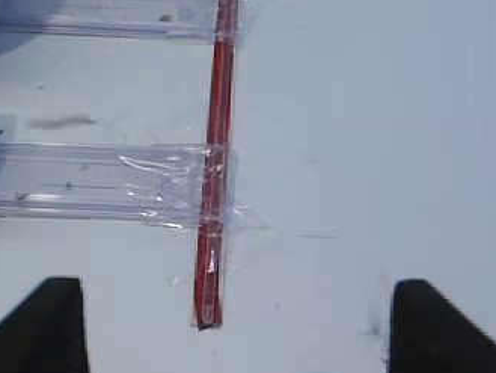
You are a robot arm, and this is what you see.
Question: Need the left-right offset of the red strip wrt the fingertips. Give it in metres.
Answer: Left by 0.011 meters.

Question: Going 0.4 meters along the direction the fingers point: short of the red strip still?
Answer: No.

